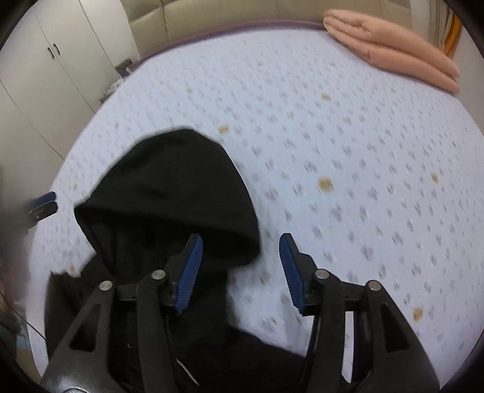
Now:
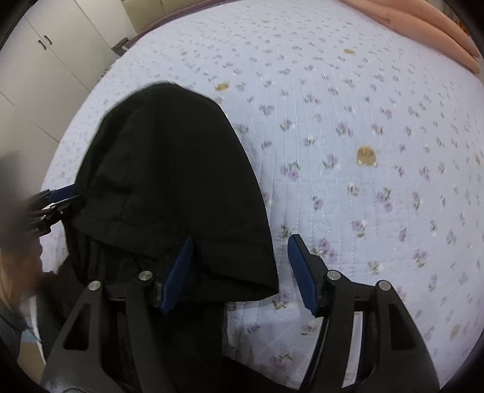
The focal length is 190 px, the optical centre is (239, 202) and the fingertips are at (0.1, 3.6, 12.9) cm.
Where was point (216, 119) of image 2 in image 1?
[221, 157]
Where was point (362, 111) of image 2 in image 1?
[326, 151]
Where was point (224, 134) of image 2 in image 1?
[228, 170]
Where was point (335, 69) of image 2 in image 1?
[311, 115]
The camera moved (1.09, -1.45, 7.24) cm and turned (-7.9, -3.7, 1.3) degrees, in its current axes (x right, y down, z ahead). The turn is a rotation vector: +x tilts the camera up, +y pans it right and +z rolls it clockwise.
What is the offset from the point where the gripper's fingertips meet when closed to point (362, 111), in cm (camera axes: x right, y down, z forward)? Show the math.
Match in image 1: (326, 151)
Lens distortion: too large to triangulate
Depth ≈ 14.0 cm
Right of the camera ≈ 12.0 cm
Down from the camera ≈ -8.8 cm
From the fingertips = (right, down, depth) − fingertips = (12.0, -8.8, 14.0) − (0.1, 3.6, 12.9) = (11.9, -12.4, 1.1) cm
If I closed now, would that point be between the fingertips? no
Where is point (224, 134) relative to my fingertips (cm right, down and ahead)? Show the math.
Match in image 1: (228, 170)
Lens distortion: too large to triangulate
Depth ≈ 14.0 cm
Right of the camera ≈ -1.2 cm
Down from the camera ≈ -5.2 cm
From the fingertips = (right, down, depth) − fingertips = (-1.2, -5.2, 14.0) − (0.1, 3.6, 12.9) = (-1.3, -8.8, 1.1) cm
If I closed now, would that point be between the fingertips? no
